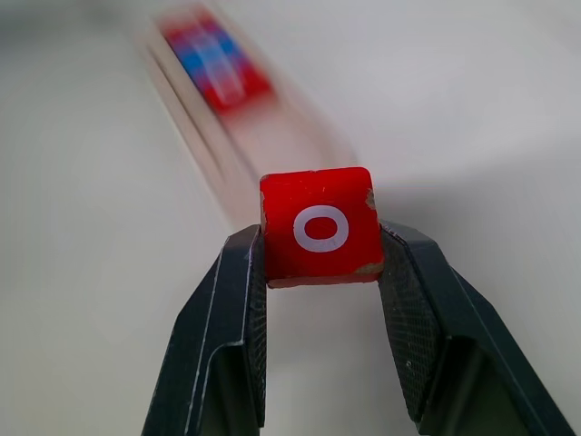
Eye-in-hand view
Question: Distance between the spot at pixel (206, 81) and the spot at pixel (250, 311) please
[A] 640 mm
[B] 151 mm
[C] 311 mm
Answer: B

Question: How much distance separates the camera from the spot at pixel (362, 219)?
[A] 45 mm
[B] 195 mm
[C] 93 mm
[D] 409 mm
Answer: C

Question: Is the gap between the camera and the spot at pixel (206, 81) smaller than 300 mm?
[A] No
[B] Yes
Answer: B

Question: Which one is less deep in the scene, the spot at pixel (250, 311) or the spot at pixel (322, 272)?
[A] the spot at pixel (322, 272)
[B] the spot at pixel (250, 311)
Answer: B

Question: Which is at less depth: the spot at pixel (226, 27) or the spot at pixel (258, 282)?
[A] the spot at pixel (258, 282)
[B] the spot at pixel (226, 27)
Answer: A

Question: How far do you reckon the spot at pixel (226, 27) is from the spot at pixel (258, 282)?
[A] 82 mm
[B] 18 mm
[C] 178 mm
[D] 38 mm
Answer: C

Question: what is distance of the spot at pixel (270, 222) to the camera
[A] 96 mm
[B] 45 mm
[C] 206 mm
[D] 21 mm
Answer: A

